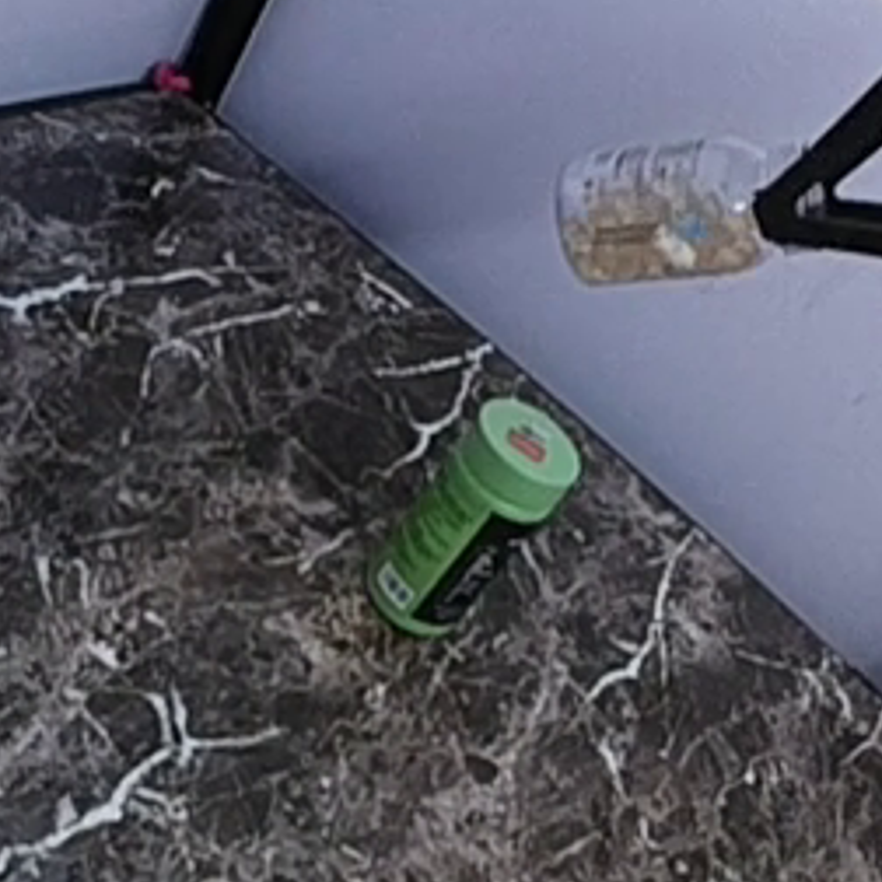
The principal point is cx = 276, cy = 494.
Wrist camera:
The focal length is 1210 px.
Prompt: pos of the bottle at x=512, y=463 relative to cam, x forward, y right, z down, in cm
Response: (47.8, 9.4, -1.3)

